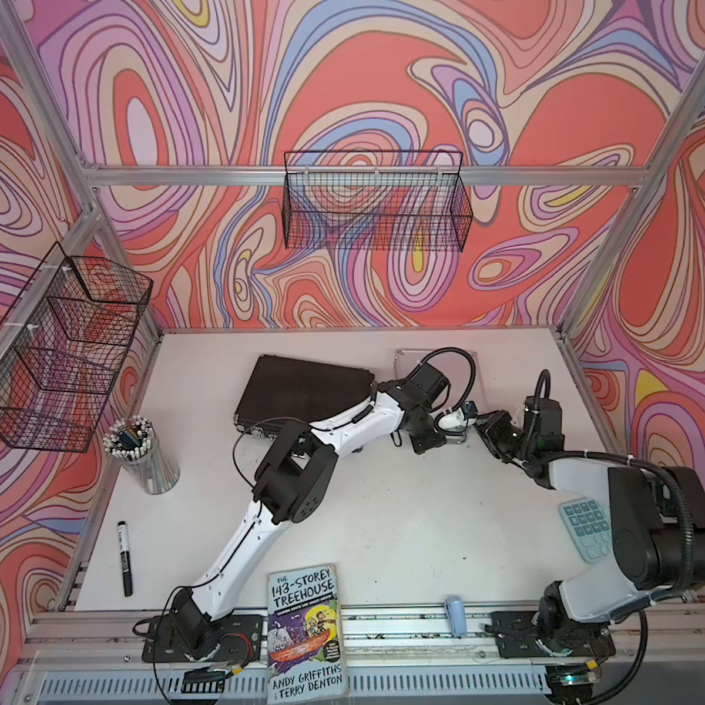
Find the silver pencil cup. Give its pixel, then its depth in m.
(138, 449), 0.790 m
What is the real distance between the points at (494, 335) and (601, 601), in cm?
79.0
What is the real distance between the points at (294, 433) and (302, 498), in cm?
9.0
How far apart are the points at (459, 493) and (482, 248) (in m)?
0.594
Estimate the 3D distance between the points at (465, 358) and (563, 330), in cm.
59.6
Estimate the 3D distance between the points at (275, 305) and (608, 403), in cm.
90.1
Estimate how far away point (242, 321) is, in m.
1.234
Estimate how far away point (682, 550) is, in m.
0.429
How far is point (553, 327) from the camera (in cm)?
126.0
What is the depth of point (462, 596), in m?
0.789
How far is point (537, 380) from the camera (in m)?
0.766
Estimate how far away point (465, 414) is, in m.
0.858
